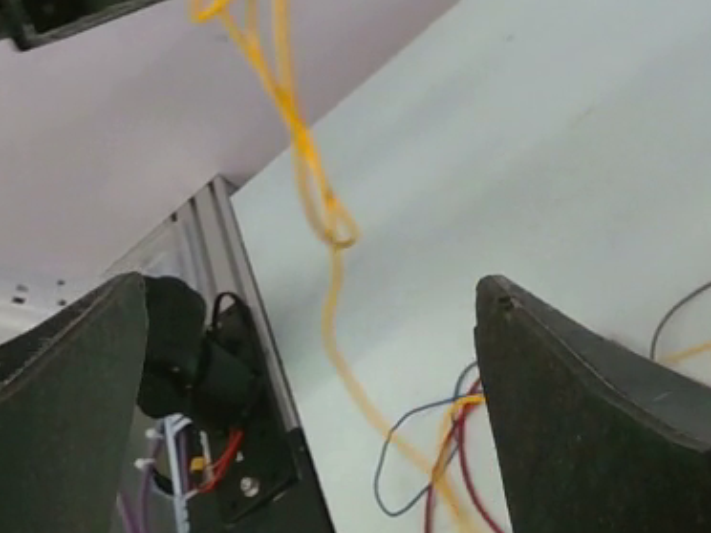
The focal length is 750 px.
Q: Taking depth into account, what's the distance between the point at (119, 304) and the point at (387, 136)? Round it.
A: 60 cm
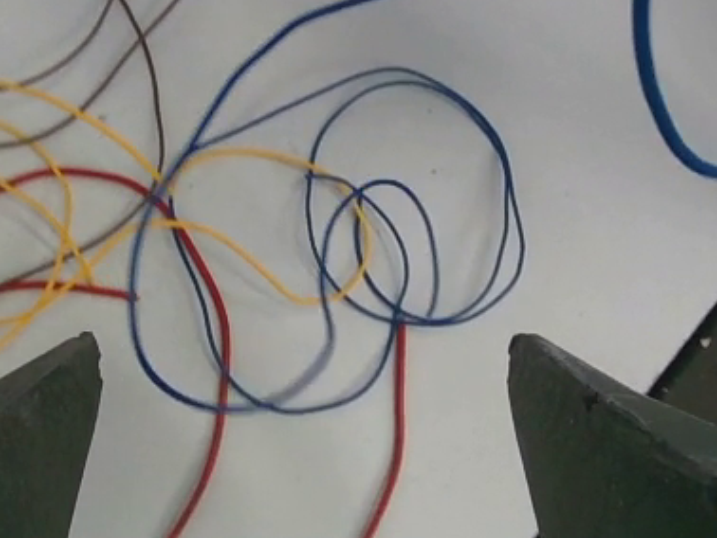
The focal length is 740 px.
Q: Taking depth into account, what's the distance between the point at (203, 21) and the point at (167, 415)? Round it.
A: 17 cm
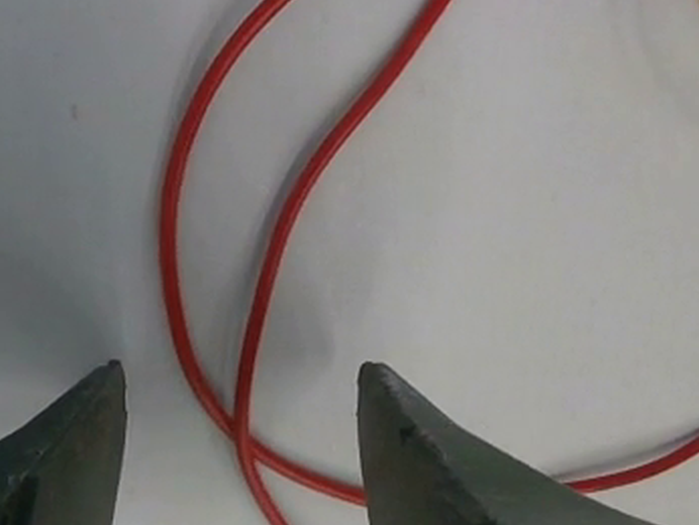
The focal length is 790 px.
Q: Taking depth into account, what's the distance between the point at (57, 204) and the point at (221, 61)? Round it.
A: 4 cm
